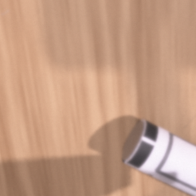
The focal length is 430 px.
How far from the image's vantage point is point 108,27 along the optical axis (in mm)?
120

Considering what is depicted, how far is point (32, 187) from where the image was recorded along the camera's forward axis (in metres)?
0.15

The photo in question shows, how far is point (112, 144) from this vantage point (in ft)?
0.45

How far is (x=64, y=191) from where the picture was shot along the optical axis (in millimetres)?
148

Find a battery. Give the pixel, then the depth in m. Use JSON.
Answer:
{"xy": [195, 169], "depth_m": 0.124}

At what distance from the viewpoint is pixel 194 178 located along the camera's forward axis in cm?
12.4

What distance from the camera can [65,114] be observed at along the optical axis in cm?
13.4
